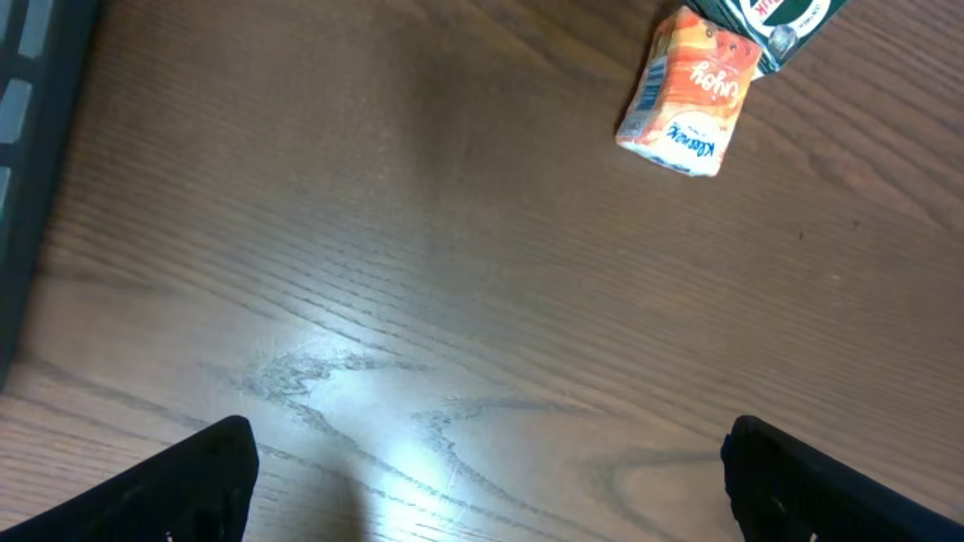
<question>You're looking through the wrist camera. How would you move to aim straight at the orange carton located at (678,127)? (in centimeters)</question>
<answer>Right 10.0 centimeters, up 2.9 centimeters</answer>
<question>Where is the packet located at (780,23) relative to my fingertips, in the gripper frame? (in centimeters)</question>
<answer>Right 15.6 centimeters, up 7.8 centimeters, forward 21.6 centimeters</answer>
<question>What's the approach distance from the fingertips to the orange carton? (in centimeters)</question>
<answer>18.8 centimeters</answer>
